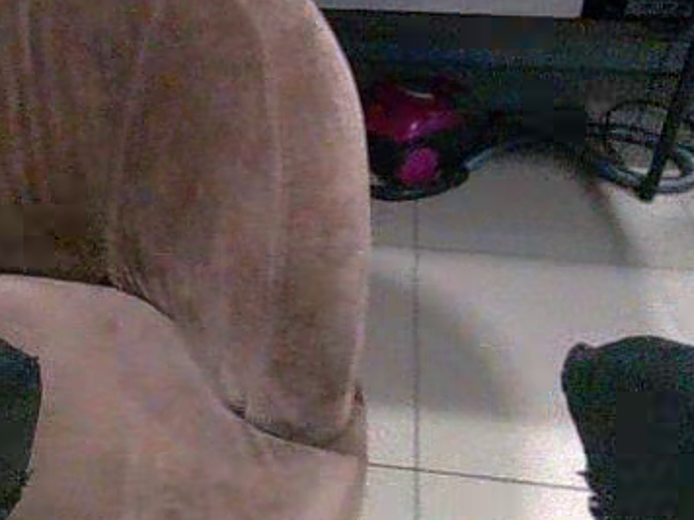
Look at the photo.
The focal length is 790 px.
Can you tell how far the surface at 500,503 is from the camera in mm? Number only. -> 1032
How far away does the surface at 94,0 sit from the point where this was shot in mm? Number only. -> 716
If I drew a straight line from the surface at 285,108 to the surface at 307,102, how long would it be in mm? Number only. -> 17
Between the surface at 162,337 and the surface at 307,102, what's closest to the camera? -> surface at 307,102
